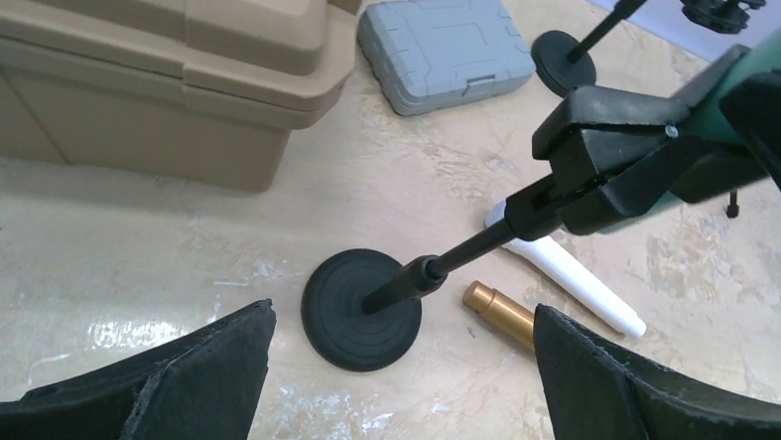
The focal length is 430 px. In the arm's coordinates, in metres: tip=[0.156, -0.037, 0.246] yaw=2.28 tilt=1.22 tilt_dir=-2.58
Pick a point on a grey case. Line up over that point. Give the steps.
Grey case: at (446, 50)
Going straight down, the gripper lands at: (303, 361)
Offset right in the image ≈ 0.110 m
Offset up in the image ≈ 0.328 m
Image right, in the arm's axes = (cos(yaw), sin(yaw)) = (cos(2.28), sin(2.28)) = (-0.651, 0.759)
Image up, in the arm's axes = (-sin(yaw), cos(yaw)) = (-0.759, -0.651)
Move = offset right · image right + offset up · image up = 0.110 · (-0.651, 0.759) + 0.328 · (-0.759, -0.651) = (-0.321, -0.130) m
New position = tip + move = (0.156, -0.037) + (-0.321, -0.130) = (-0.165, -0.167) m
Length of the move = √((-0.321)² + (-0.130)²) = 0.346 m
Lined up to begin with (within 0.02 m)? 0.346 ≥ 0.02, so no
